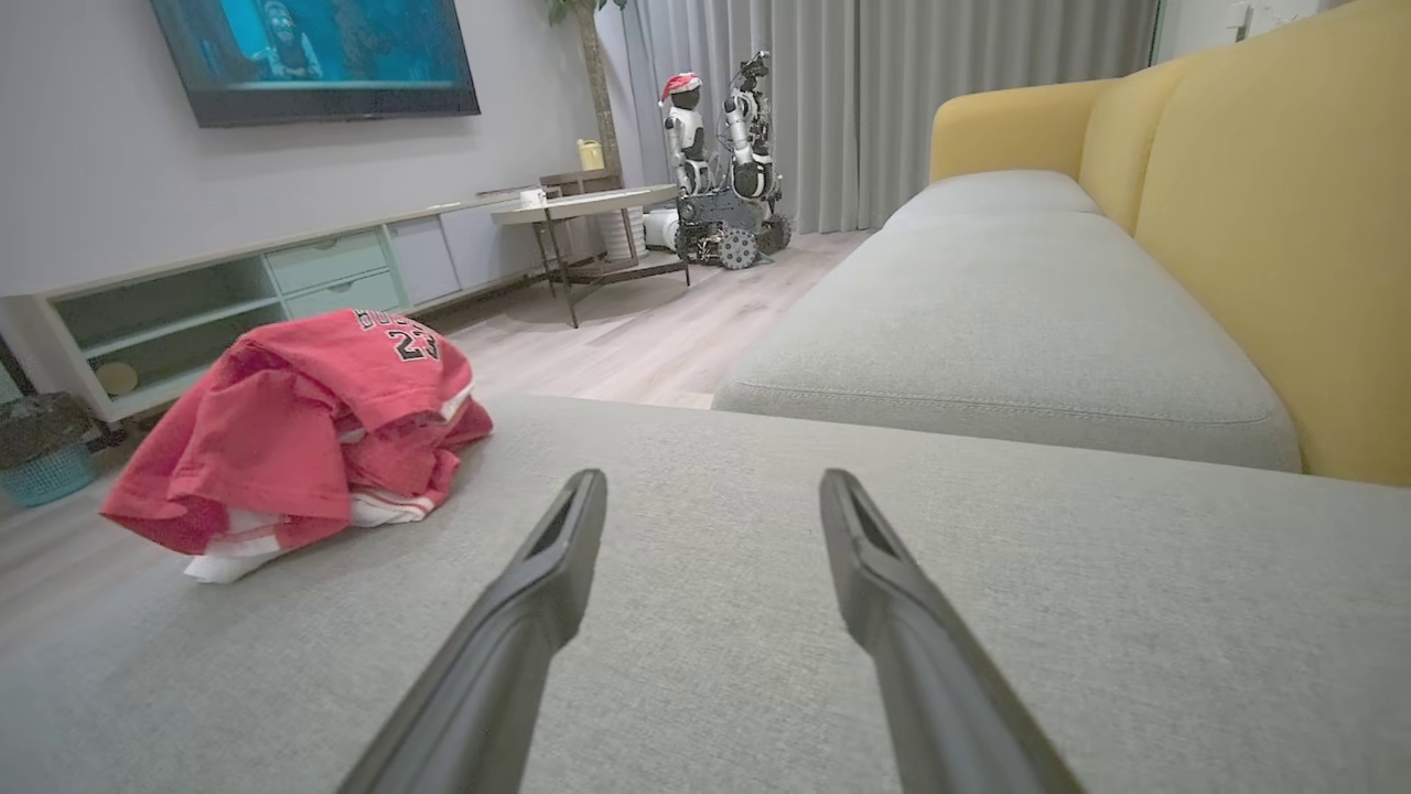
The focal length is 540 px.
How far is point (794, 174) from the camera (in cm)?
352.5
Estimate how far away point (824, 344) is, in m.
0.641
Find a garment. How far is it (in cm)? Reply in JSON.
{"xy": [304, 430], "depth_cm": 34.2}
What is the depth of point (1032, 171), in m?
2.103
